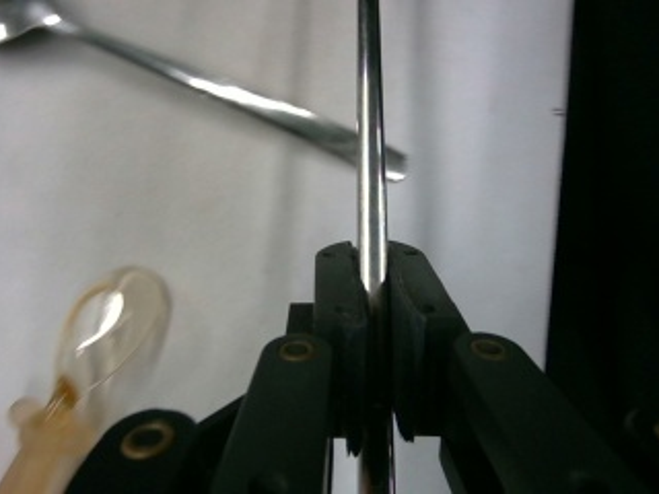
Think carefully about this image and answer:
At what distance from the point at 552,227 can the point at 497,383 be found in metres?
0.093

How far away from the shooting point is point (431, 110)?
0.485 ft

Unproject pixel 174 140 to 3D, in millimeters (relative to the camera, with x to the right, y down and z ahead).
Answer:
(-55, -37, 157)

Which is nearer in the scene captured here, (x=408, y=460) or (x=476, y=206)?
(x=408, y=460)

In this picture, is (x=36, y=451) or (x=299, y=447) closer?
(x=299, y=447)

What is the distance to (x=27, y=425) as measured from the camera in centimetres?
13.4

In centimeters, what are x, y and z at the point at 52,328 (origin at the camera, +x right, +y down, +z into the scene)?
(-9.4, 2.8, 15.1)

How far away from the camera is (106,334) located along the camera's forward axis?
0.149 metres

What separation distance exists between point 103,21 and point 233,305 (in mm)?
119

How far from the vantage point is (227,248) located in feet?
0.488

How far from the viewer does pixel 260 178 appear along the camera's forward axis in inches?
5.95

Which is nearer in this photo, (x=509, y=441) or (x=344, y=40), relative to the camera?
(x=509, y=441)

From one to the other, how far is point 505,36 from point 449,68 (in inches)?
0.85

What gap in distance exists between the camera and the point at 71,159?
16.0cm

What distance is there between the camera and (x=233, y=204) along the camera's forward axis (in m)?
0.151

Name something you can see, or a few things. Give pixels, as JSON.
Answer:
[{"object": "rod", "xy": [367, 124]}]

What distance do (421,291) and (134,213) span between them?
0.111 meters

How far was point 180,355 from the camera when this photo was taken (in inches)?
5.72
